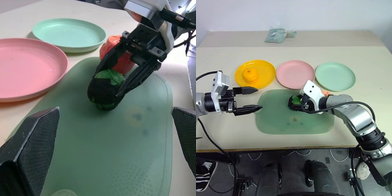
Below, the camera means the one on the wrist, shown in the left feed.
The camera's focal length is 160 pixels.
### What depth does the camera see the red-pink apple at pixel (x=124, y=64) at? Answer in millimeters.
The red-pink apple at pixel (x=124, y=64) sits about 297 mm away.

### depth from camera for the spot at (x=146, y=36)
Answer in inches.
The spot at (x=146, y=36) sits about 9.1 in away.

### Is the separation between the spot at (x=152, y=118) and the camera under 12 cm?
No

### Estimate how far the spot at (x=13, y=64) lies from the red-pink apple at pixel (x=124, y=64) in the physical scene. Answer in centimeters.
That's roughly 22.0 cm.

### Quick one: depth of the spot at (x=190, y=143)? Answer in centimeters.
Close to 8.0 cm.

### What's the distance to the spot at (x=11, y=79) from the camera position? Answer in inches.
Roughly 11.5 in from the viewpoint.

